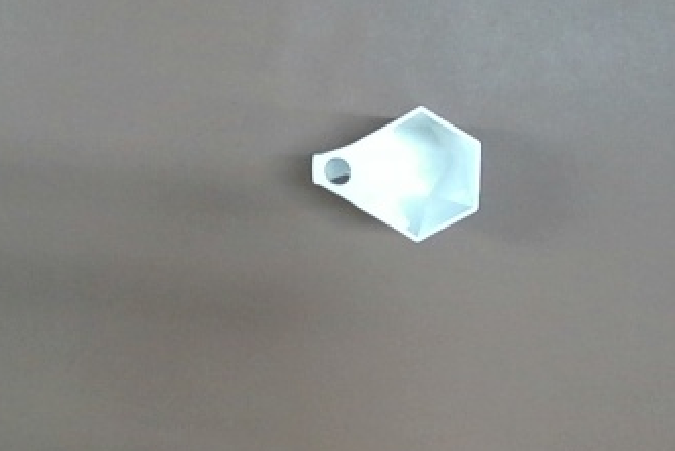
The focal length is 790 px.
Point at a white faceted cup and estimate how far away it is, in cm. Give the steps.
Pixel: (408, 178)
Opposite edges: (358, 139), (478, 208)
Apparent size = sqrt((478 - 358)**2 + (208 - 139)**2) = 138 px
True size ~ 10.3 cm
Distance from the camera = focal length * true size / apparent size = 790 * 10.3 / 138 = 59.0 cm
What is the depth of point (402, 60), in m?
0.59
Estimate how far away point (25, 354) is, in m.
0.64
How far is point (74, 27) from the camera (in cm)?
59.5
